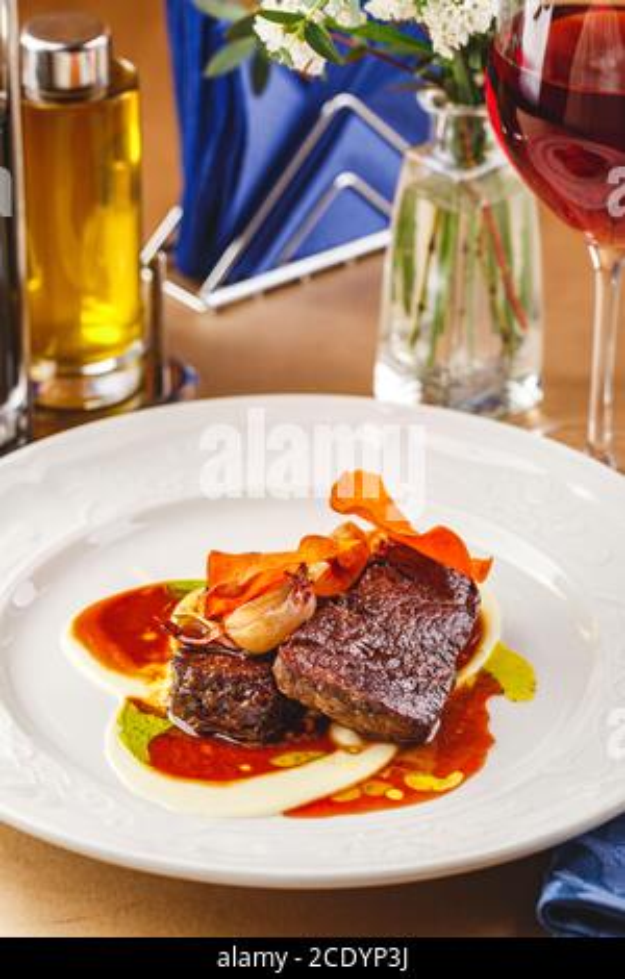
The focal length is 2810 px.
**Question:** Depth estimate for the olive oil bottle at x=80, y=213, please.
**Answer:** 1.310 meters or so.

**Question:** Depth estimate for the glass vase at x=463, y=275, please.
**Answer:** 1.325 meters or so.

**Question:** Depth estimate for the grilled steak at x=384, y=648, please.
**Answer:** 1.080 meters or so.

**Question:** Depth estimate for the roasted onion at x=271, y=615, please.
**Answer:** 1.084 meters or so.

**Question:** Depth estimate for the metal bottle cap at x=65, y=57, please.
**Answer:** 1.276 meters or so.

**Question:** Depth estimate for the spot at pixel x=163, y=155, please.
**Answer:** 1.641 meters or so.

